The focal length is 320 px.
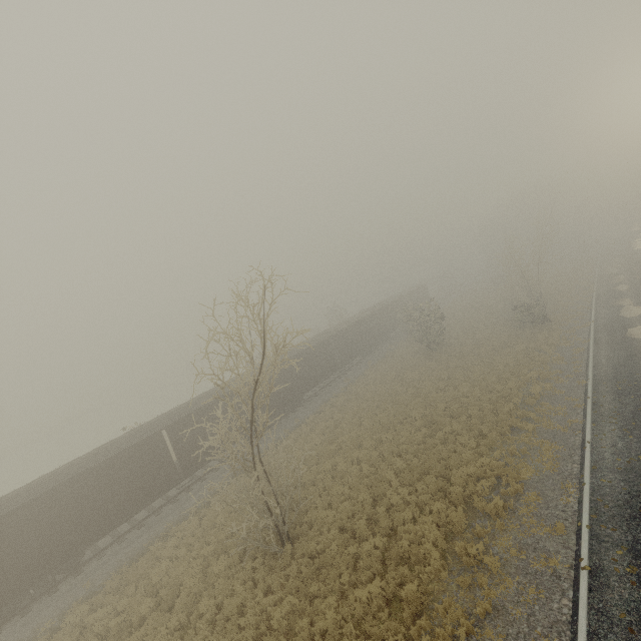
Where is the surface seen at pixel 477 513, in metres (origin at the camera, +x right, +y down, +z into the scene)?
(6.22, 7.65, 12.72)

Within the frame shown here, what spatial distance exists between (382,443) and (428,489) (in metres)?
5.18

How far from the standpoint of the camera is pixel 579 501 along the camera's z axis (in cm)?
1166

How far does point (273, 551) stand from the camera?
1360cm

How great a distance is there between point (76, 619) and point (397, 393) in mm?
21806

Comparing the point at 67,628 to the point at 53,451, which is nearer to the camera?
the point at 67,628

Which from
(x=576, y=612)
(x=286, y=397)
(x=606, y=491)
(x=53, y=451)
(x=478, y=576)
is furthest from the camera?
(x=53, y=451)

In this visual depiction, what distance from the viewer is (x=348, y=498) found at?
16.1 meters

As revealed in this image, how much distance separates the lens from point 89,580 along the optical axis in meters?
15.8

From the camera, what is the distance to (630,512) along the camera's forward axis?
1051 centimetres

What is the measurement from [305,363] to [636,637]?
24.1 meters

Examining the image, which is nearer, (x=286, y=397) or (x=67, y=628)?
(x=67, y=628)

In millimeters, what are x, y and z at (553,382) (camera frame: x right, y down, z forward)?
(14747, 3901, 20297)

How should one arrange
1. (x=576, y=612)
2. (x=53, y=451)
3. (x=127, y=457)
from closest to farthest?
(x=576, y=612)
(x=127, y=457)
(x=53, y=451)

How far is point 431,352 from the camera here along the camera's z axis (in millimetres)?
33500

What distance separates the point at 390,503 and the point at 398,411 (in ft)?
30.3

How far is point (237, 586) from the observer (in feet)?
42.0

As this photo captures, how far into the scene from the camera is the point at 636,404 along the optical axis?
607 inches

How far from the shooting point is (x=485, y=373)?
24875 millimetres

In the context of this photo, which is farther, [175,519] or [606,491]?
[175,519]

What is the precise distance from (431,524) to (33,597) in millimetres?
18681
